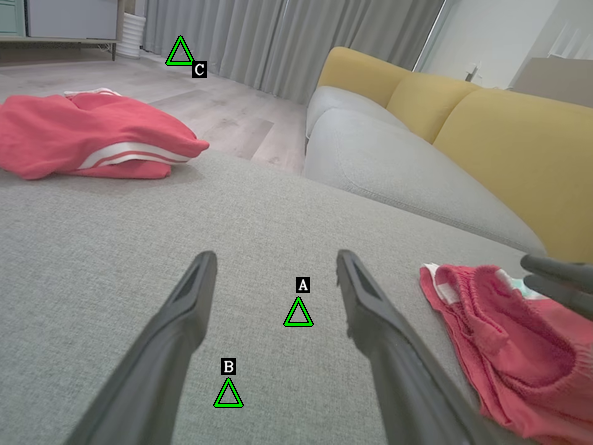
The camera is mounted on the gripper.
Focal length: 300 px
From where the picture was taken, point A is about 22.2 cm away.
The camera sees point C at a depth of 344.3 cm.
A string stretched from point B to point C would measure 409.9 cm.
